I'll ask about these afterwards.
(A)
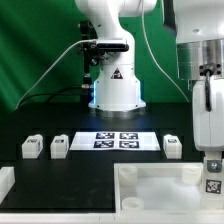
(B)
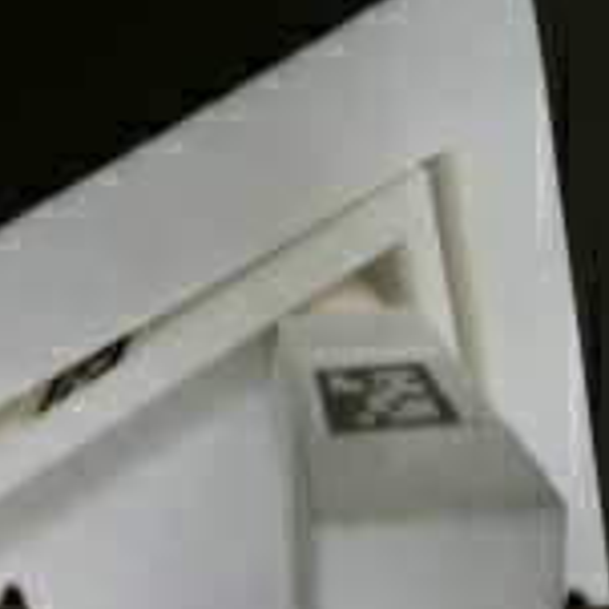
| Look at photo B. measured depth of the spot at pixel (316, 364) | 0.121 m |
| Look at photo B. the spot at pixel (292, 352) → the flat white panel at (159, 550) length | 0.063 m |
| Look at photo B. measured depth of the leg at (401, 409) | 0.106 m |
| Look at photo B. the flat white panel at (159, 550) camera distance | 0.165 m |
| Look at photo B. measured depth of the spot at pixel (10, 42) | 0.149 m |
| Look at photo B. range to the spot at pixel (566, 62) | 0.164 m |
